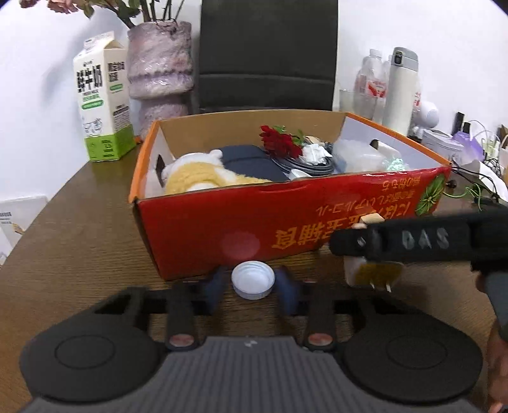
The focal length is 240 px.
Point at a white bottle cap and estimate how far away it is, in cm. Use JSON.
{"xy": [253, 280], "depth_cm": 15.0}
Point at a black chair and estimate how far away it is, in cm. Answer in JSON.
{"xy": [267, 54], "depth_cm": 35.3}
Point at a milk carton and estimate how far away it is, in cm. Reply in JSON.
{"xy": [102, 98], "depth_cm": 29.3}
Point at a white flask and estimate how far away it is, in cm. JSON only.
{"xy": [402, 89], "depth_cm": 36.4}
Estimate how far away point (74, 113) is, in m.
0.439
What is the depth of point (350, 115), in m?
0.367
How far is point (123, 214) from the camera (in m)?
0.233
